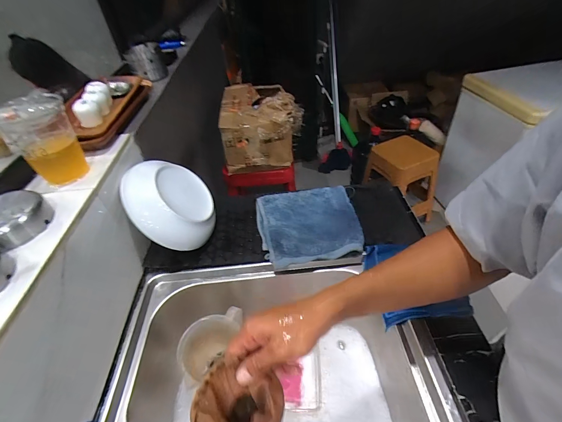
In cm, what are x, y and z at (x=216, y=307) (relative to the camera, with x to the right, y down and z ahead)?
(-13.0, 19.3, 60.8)

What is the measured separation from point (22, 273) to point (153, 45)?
0.77 meters

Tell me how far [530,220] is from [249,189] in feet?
3.56

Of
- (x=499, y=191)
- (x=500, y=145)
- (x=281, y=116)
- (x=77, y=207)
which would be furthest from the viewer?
(x=500, y=145)

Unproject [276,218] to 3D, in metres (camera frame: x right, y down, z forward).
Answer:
(-0.010, 0.016, 0.664)

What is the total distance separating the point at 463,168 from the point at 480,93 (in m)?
0.44

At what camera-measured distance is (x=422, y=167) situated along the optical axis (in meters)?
1.68

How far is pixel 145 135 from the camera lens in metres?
1.50

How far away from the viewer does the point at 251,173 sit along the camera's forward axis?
121.2 centimetres

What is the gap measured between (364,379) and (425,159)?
141.5 cm

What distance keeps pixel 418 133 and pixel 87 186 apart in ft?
6.81

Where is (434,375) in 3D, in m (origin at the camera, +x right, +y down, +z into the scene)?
(0.219, 0.235, 0.432)

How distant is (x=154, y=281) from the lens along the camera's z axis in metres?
0.60

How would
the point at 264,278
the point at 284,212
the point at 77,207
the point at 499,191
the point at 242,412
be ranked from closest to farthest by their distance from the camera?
the point at 499,191
the point at 242,412
the point at 77,207
the point at 264,278
the point at 284,212

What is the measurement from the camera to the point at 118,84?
0.76m

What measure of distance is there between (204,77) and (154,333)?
1.12 m

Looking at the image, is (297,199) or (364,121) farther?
(364,121)

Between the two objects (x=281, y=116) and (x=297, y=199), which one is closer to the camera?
(x=297, y=199)

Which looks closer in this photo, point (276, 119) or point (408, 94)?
point (276, 119)

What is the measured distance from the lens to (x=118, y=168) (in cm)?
60.7

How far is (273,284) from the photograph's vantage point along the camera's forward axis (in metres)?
0.60

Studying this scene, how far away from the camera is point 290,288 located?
0.61 meters

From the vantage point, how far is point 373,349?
0.63 meters
